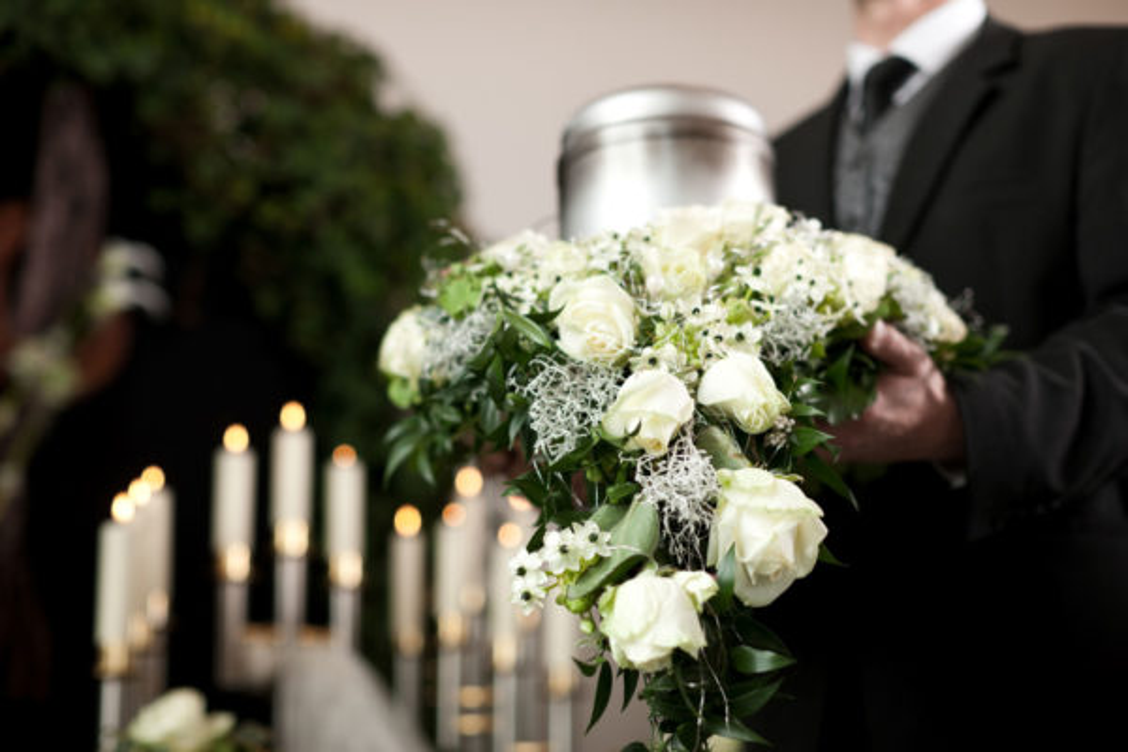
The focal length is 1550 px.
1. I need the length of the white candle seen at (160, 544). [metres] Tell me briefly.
around 0.21 m
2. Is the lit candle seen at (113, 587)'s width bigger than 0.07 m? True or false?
False
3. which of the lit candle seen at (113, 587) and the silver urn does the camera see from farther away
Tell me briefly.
the lit candle
